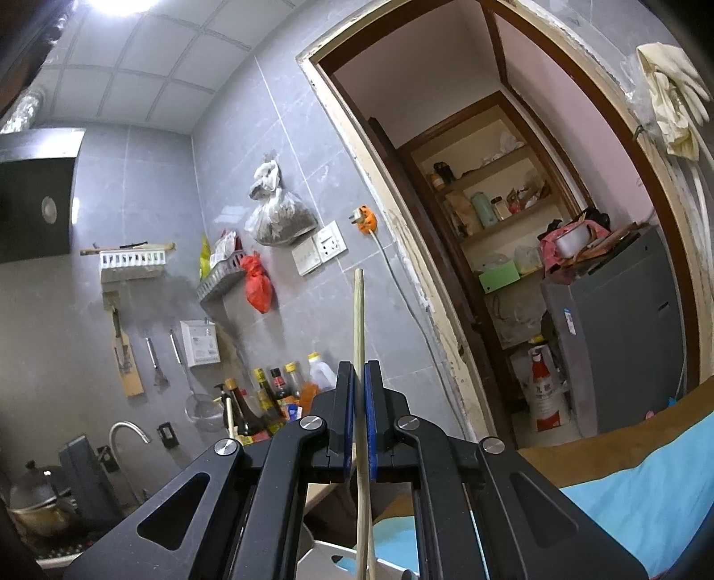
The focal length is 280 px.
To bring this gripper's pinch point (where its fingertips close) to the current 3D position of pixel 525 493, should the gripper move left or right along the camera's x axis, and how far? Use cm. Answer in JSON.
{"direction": "right", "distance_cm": 4.3}

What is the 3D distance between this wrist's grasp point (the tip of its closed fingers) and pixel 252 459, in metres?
0.072

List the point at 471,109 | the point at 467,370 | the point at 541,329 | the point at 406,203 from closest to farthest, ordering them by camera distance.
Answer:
1. the point at 467,370
2. the point at 406,203
3. the point at 541,329
4. the point at 471,109

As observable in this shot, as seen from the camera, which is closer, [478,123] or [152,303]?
[152,303]

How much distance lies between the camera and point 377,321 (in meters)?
0.673

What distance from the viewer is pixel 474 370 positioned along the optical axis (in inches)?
23.85

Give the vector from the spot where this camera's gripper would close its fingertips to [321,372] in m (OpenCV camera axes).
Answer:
(-0.085, 0.155, 0.560)

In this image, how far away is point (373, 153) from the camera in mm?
664

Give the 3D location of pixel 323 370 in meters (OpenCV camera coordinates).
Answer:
(-0.079, 0.188, 0.689)

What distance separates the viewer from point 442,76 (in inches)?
54.63

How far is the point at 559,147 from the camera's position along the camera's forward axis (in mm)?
1109

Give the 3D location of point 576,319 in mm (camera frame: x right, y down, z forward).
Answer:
(756, 72, 706)

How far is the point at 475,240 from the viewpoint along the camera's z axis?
1732 millimetres

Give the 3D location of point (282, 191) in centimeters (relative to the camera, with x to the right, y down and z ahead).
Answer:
(-20.2, -30.0, 71.5)

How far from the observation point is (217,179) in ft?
3.262

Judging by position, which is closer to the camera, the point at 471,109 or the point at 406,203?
the point at 406,203

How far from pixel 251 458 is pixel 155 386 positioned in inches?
35.70

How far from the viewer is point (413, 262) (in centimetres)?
62.2

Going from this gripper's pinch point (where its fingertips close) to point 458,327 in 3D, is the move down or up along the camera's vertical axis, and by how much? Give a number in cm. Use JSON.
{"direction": "down", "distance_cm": 3.4}

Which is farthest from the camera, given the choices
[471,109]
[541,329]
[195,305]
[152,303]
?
[471,109]

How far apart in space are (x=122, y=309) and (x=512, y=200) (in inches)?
84.67

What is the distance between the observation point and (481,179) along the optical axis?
1659 millimetres

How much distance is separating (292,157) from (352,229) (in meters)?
0.332

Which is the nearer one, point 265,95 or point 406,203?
point 406,203

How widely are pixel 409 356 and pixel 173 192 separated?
1.187 meters

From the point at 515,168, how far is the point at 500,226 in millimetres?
454

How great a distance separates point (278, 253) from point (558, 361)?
150.1 cm
